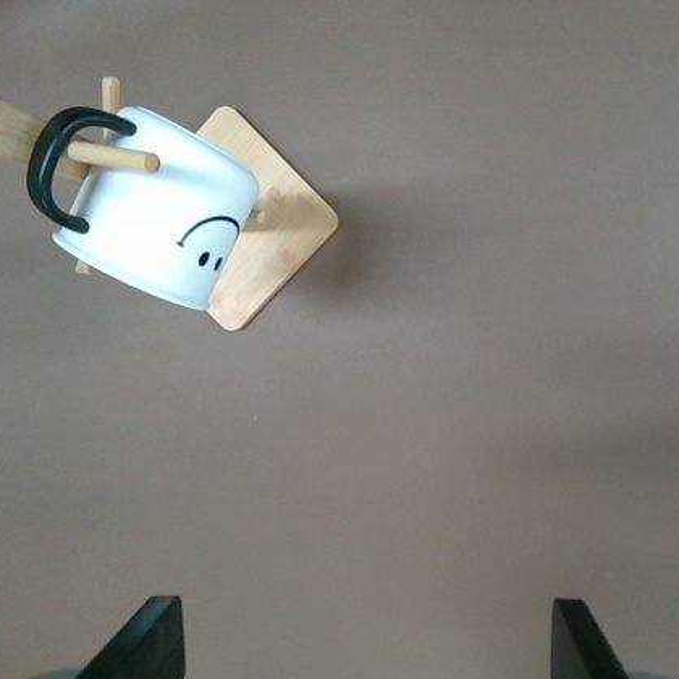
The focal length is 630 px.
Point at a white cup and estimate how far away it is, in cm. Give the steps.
Location: (160, 230)
Edge pixels: (100, 268), (172, 124)
Size in the image = sqrt((172 - 100)^2 + (268 - 124)^2) = 161 px
Actual size ≈ 8.5 cm
Depth = focal length * actual size / size in the image = 630 * 8.5 / 161 = 33.3 cm
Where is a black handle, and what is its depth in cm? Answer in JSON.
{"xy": [73, 120], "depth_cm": 30.1}
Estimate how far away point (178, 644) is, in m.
0.149
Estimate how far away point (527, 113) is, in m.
0.586
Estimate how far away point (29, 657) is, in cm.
71.1
